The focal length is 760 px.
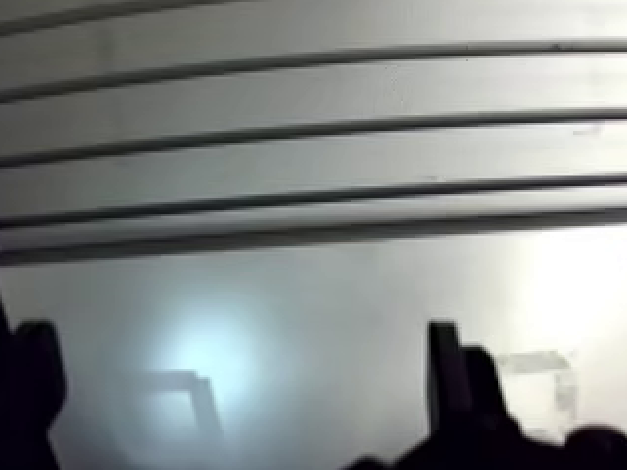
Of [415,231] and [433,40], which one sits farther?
[415,231]

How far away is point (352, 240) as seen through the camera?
1.784 ft

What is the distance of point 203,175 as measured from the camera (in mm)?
541

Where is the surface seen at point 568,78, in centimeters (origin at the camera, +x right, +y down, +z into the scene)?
(17.4, -10.9, 49.6)

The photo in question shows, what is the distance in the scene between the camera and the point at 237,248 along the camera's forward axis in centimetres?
55.1

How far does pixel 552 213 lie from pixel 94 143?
1.108ft

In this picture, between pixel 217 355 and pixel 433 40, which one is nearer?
pixel 433 40

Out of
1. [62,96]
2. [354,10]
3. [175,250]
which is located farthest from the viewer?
[175,250]

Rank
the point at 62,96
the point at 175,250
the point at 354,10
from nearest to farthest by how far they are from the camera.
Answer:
the point at 354,10 < the point at 62,96 < the point at 175,250

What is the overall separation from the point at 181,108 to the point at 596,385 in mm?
390

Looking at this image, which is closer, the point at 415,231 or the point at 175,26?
the point at 175,26

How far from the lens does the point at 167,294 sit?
22.39 inches

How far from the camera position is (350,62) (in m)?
0.503

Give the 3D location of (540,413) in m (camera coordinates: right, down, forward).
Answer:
(0.185, 0.147, 0.594)

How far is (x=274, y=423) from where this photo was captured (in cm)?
61.3

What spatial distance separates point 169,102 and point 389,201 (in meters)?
0.171

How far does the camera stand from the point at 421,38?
0.493 meters

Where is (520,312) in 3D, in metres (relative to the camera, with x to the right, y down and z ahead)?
(0.157, 0.059, 0.561)

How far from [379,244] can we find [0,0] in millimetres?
327

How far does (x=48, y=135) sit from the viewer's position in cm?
53.5

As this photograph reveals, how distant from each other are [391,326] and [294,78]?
0.199 meters

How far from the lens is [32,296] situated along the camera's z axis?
0.579 meters

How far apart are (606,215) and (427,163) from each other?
0.140 meters
